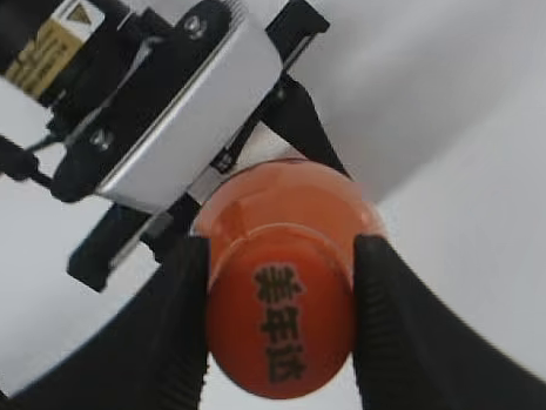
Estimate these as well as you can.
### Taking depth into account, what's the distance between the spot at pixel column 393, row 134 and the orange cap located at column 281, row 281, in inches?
9.9 inches

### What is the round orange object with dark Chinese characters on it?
It is a bottle cap.

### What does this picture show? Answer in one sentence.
An orange bottle with a printed cap sits between two black gripper fingers, with a black and silver mechanical device beside it over a pale surface.

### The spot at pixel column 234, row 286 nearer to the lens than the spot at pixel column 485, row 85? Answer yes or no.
yes

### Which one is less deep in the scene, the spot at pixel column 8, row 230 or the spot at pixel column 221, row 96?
the spot at pixel column 221, row 96

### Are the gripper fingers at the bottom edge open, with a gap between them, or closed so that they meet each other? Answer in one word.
Open

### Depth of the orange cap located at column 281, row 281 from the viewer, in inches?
4.3 inches

